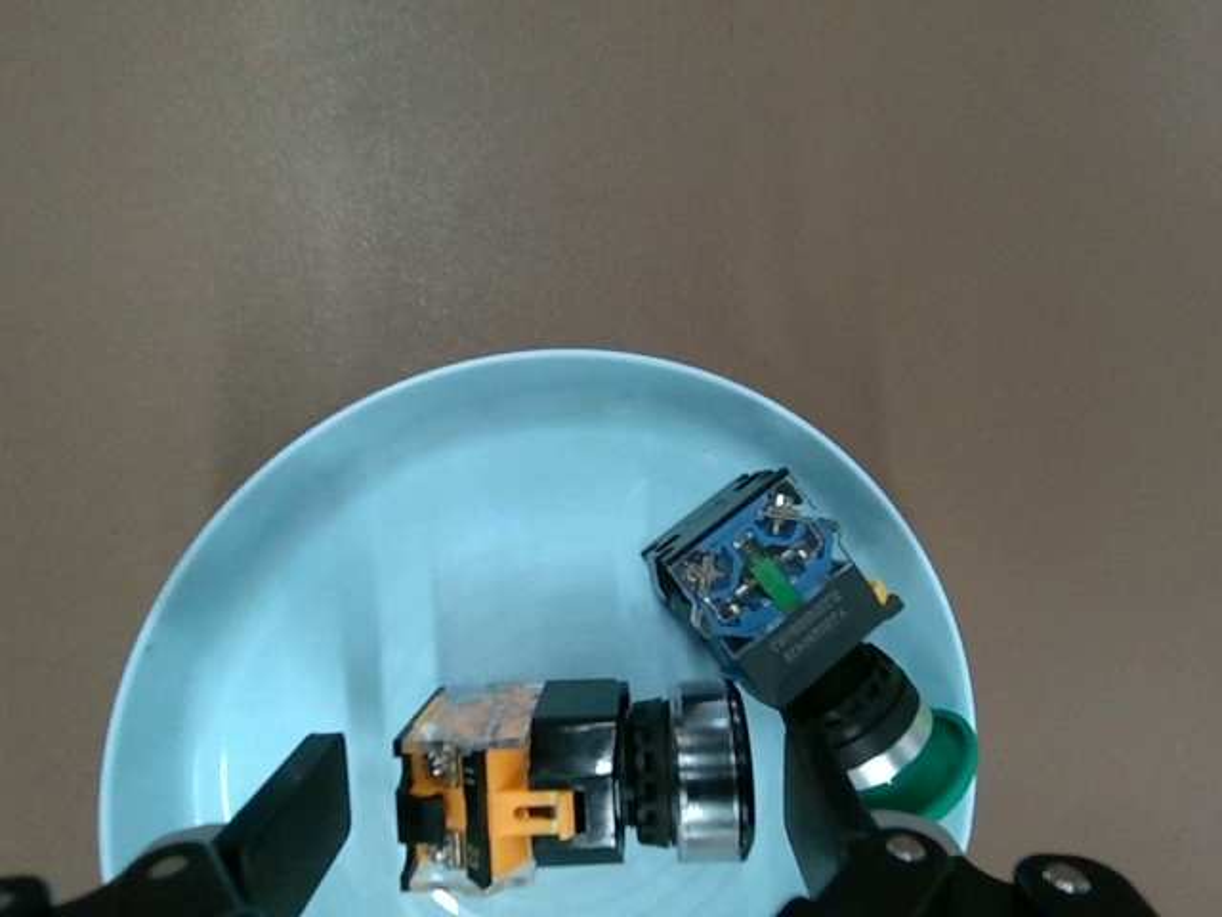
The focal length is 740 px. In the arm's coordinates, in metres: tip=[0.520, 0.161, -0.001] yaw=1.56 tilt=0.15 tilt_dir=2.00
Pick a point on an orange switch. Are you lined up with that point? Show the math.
Orange switch: at (571, 778)
Going straight down, the gripper lands at: (570, 746)
Gap right in the image ≈ -0.002 m
Gap up in the image ≈ 0.007 m, after correcting for the viewing angle (in raw pixels, the point is below the landing spot)
Image right, in the arm's axes = (cos(yaw), sin(yaw)) = (cos(1.56), sin(1.56)) = (0.011, 1.000)
Image up, in the arm's axes = (-sin(yaw), cos(yaw)) = (-1.000, 0.011)
Move = gap right × image right + gap up × image up = -0.002 × (0.011, 1.000) + 0.007 × (-1.000, 0.011) = (-0.007, -0.002) m
Target = tip + move = (0.520, 0.161) + (-0.007, -0.002) = (0.513, 0.159) m
Length of the move = √((-0.007)² + (-0.002)²) = 0.007 m
Lined up (within 0.02 m)? 0.007 < 0.02, so yes
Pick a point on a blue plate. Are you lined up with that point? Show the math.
Blue plate: at (342, 574)
Going straight down, the gripper lands at: (570, 746)
Gap right in the image ≈ -0.048 m
Gap up in the image ≈ 0.039 m
Image right, in the arm's axes = (cos(yaw), sin(yaw)) = (cos(1.56), sin(1.56)) = (0.011, 1.000)
Image up, in the arm's axes = (-sin(yaw), cos(yaw)) = (-1.000, 0.011)
Move = gap right × image right + gap up × image up = -0.048 × (0.011, 1.000) + 0.039 × (-1.000, 0.011) = (-0.040, -0.048) m
Target = tip + move = (0.520, 0.161) + (-0.040, -0.048) = (0.480, 0.113) m
Length of the move = √((-0.040)² + (-0.048)²) = 0.062 m
Lined up (within 0.02 m)? 0.062 ≥ 0.02, so no
